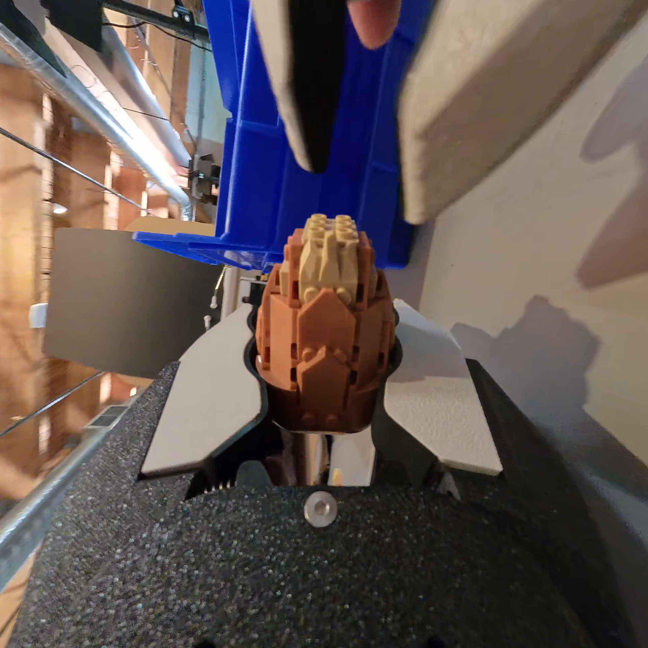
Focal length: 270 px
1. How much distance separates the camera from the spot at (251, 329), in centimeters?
11 cm
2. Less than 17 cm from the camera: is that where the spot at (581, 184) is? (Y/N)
Y
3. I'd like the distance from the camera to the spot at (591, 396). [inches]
3 in
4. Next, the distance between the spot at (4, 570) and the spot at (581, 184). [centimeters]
390 cm
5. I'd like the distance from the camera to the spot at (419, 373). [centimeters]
8 cm
